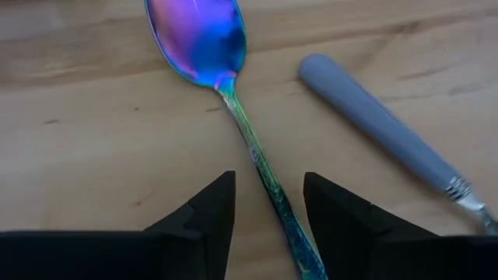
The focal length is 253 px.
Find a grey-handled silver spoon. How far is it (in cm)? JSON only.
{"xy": [374, 124], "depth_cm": 11.3}
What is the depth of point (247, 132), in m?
0.112
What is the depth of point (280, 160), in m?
0.113
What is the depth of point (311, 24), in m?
0.128
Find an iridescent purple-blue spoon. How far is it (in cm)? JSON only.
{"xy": [201, 38], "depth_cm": 10.9}
